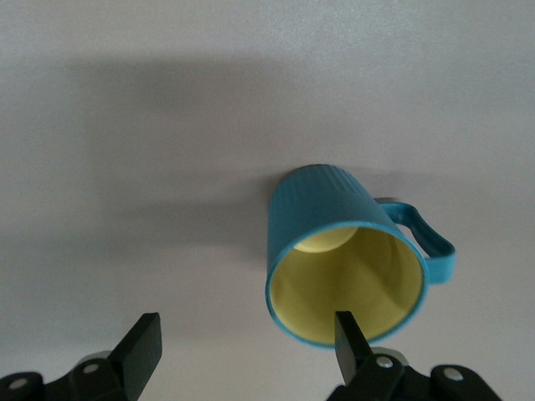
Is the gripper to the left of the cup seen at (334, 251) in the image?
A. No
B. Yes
B.
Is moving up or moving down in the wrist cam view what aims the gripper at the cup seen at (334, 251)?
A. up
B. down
A.
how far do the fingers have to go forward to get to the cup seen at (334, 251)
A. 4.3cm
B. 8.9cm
B.
